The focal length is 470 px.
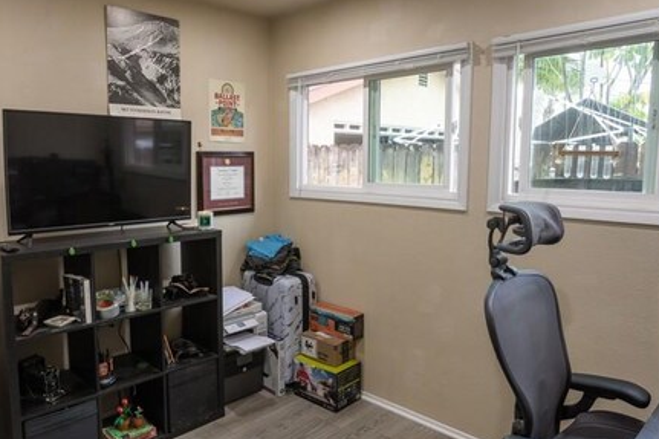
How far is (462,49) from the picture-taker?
8.15 feet

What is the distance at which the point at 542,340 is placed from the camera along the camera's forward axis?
179 cm

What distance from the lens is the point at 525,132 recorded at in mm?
2436

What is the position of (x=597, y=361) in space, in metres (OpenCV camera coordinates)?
(1.18, 0.63, 2.23)

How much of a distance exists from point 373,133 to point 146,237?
1.57 m

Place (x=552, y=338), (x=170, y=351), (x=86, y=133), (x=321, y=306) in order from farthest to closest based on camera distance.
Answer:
(x=321, y=306) > (x=170, y=351) > (x=86, y=133) > (x=552, y=338)

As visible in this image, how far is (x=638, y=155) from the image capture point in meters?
2.18

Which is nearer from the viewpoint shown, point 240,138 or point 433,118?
point 433,118

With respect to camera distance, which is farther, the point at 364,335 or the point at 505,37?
the point at 364,335

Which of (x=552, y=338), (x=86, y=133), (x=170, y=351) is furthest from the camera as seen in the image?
(x=170, y=351)

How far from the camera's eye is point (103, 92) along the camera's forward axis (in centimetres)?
255

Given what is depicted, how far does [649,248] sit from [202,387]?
2289 millimetres

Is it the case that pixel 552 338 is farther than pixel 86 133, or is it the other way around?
pixel 86 133

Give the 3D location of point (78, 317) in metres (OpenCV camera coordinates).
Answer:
(-1.20, 0.47, 2.17)

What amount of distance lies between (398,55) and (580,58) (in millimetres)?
911

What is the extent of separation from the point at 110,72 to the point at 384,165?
1726mm

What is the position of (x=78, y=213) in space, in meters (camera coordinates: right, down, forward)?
(-1.23, -0.03, 2.21)

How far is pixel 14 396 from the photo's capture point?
1969 mm

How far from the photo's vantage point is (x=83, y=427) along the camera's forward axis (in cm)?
220

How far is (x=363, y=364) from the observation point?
10.2ft

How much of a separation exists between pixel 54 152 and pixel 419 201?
1912 millimetres

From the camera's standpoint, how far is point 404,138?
2949mm

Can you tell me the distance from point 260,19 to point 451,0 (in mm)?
1454
